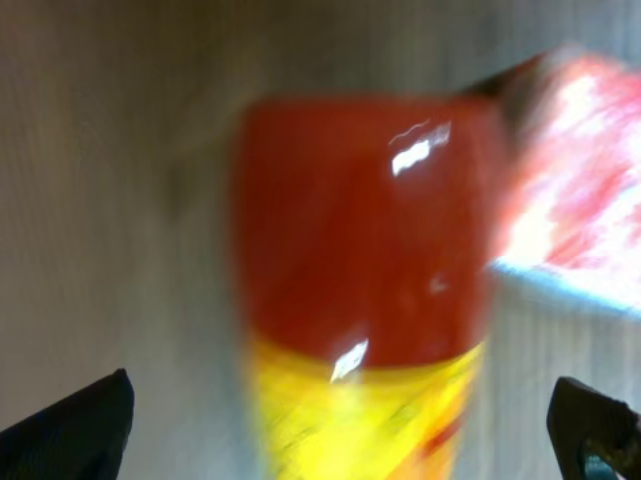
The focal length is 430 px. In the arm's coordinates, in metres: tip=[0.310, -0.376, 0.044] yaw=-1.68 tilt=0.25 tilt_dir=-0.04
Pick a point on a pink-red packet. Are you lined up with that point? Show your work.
Pink-red packet: pixel (636, 224)
Spot straight below the gripper: (342, 333)
Offset right in the image: about 0.075 m
Offset up in the image: about 0.035 m
Image right, in the arm's axes = (cos(yaw), sin(yaw)) = (cos(-1.68), sin(-1.68)) = (-0.109, -0.994)
Image up, in the arm's axes = (-sin(yaw), cos(yaw)) = (0.994, -0.109)
Move = offset right * image right + offset up * image up = 0.075 * (-0.109, -0.994) + 0.035 * (0.994, -0.109) = (0.027, -0.078) m
New position = tip + move = (0.310, -0.376) + (0.027, -0.078) = (0.337, -0.454) m
Distance to move = sqrt(0.027^2 + (-0.078)^2) = 0.083 m
Lined up (within 0.02 m)? 0.083 >= 0.02, so no
